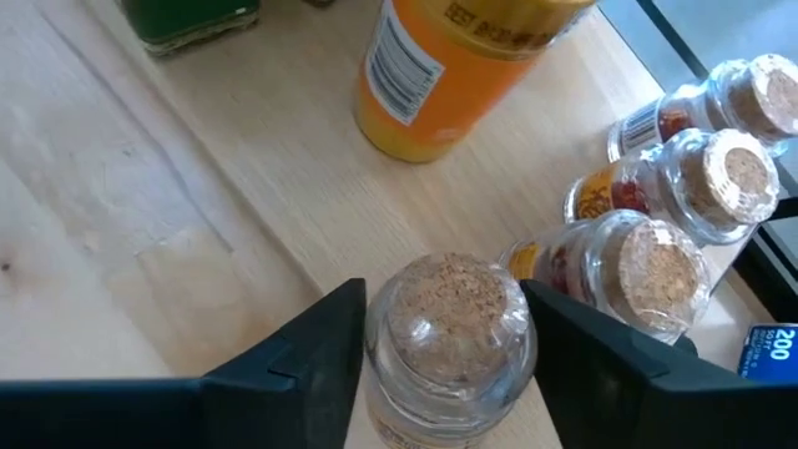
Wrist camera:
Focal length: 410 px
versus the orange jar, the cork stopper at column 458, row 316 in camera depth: closer
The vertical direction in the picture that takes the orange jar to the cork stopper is down.
